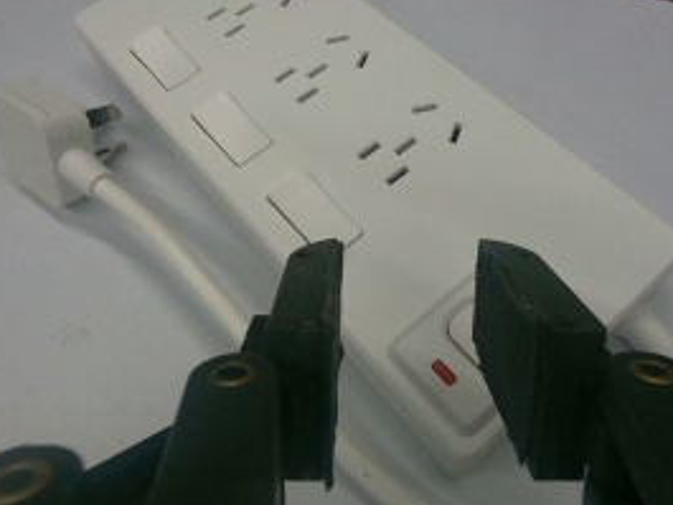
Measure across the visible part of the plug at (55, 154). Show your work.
True span: about 3.6 cm
Edges: (55, 95), (55, 204)
Span in the image = 204 - 95 = 109 px
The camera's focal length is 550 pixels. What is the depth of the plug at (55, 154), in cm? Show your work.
Depth = focal length * true span / span in the image = 550 * 3.6 / 109 = 18.2 cm
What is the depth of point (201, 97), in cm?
18.4
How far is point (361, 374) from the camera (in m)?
0.160
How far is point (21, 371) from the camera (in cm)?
17.0
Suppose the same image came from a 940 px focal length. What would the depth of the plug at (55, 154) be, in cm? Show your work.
Depth = focal length * true span / span in the image = 940 * 3.6 / 109 = 31.0 cm
